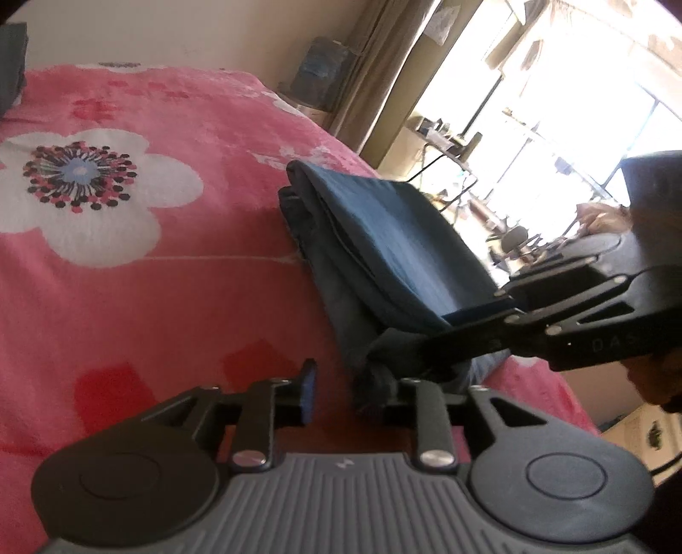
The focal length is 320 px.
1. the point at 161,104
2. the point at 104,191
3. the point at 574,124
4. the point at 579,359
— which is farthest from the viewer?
the point at 574,124

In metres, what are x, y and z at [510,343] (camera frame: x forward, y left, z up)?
(0.143, -0.083, -0.024)

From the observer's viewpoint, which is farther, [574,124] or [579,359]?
[574,124]

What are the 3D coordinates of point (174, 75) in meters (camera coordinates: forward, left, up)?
(0.515, 0.377, 0.490)

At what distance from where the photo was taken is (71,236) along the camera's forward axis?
0.163 meters

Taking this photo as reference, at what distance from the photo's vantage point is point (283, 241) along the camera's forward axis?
0.275 m

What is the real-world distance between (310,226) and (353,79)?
1555 millimetres

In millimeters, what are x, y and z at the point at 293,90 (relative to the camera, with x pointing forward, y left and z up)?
(1461, 275, 1096)

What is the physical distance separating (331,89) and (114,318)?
1.670 m

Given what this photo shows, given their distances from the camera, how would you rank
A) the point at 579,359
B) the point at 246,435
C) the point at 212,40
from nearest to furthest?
the point at 246,435 → the point at 579,359 → the point at 212,40

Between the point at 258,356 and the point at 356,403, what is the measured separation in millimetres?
65

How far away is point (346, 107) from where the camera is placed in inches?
57.17

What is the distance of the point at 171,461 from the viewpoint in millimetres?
55

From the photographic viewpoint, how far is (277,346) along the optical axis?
19.9cm

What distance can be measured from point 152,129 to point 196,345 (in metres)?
0.318

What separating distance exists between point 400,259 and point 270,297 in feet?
0.327

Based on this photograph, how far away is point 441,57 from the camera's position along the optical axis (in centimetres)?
135.3

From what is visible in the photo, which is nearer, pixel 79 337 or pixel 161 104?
pixel 79 337

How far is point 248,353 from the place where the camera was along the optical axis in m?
0.184

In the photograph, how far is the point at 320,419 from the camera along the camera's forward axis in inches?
6.92

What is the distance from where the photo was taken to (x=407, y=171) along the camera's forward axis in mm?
1998

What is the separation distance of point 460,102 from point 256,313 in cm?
220.0

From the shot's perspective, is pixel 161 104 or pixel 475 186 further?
pixel 475 186
